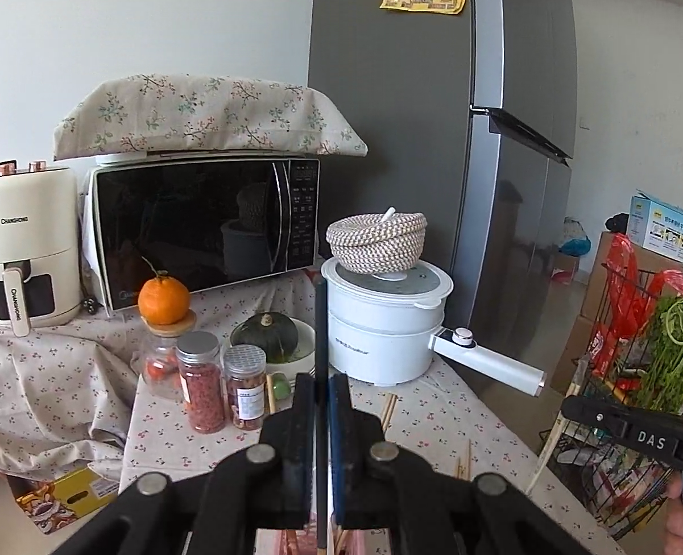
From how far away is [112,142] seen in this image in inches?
15.36

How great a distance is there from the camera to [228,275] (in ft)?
2.123

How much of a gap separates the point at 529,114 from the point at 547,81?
0.219 m

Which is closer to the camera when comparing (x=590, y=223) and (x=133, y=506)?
(x=133, y=506)

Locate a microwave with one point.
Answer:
[199,228]

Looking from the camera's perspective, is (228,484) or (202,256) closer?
(228,484)

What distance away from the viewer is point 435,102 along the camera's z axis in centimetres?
66.3

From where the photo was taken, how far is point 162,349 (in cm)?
47.0

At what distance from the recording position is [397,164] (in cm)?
77.4

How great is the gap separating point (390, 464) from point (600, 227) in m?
2.972

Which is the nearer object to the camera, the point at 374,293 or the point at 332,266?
the point at 374,293

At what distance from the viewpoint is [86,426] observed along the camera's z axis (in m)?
0.498

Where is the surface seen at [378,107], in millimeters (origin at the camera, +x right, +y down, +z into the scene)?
(93, -411, 776)

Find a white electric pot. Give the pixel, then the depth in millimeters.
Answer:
(381, 331), 539 millimeters

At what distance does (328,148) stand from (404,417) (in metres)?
0.514

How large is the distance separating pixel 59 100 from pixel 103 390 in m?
0.661

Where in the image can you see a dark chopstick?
(321,336)

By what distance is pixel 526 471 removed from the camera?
403mm

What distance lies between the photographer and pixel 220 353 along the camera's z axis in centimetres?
43.3

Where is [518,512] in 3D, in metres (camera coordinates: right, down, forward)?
(0.038, 0.048, 0.054)
